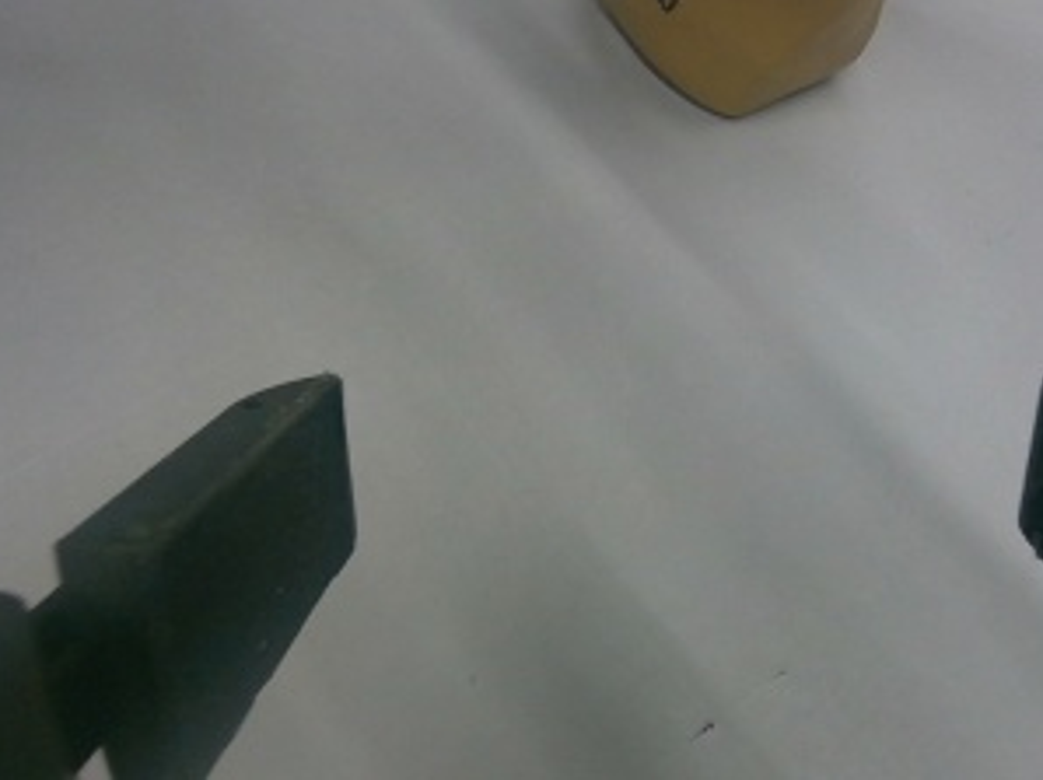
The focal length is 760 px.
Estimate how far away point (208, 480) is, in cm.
6.9
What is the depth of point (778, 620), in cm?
15.3
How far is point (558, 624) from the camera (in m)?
0.148
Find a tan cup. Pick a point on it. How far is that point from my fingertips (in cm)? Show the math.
Where the fingertips would meet: at (674, 403), depth ≈ 11.2 cm
Tan cup: at (747, 15), depth ≈ 18.0 cm
Ahead = object depth − fingertip depth = 18.0 − 11.2 = 6.8 cm
Right of the fingertips ≈ 2.3 cm
Down from the fingertips ≈ -8.8 cm
Distance = √(ahead² + right² + down²) = √(6.8² + 2.3² + (-8.8)²) = 11.4 cm
